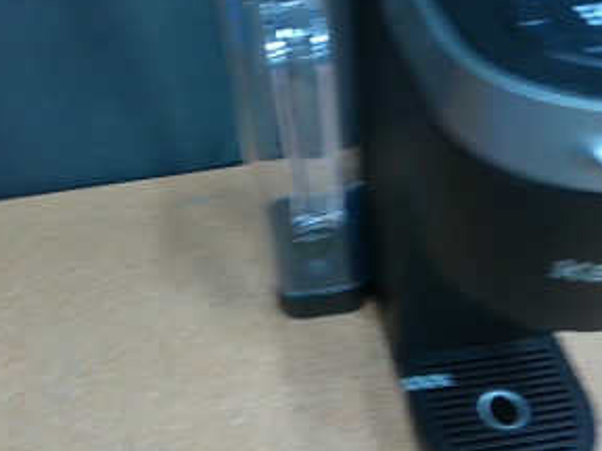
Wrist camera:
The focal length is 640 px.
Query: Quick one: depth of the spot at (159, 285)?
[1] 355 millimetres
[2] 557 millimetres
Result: [2] 557 millimetres
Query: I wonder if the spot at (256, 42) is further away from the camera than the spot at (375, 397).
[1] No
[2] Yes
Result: [1] No
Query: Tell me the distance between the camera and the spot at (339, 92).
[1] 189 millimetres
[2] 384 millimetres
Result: [2] 384 millimetres
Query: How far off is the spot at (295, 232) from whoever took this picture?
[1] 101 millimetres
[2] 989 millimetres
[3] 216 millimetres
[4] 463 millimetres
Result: [4] 463 millimetres
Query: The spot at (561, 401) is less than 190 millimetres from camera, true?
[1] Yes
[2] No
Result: [2] No
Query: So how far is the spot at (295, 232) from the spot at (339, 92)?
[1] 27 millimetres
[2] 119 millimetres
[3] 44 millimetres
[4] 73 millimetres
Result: [2] 119 millimetres
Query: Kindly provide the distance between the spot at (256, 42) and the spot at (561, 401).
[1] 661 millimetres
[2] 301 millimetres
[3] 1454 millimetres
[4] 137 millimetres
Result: [2] 301 millimetres
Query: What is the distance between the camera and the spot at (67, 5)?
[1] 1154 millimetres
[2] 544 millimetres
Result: [2] 544 millimetres
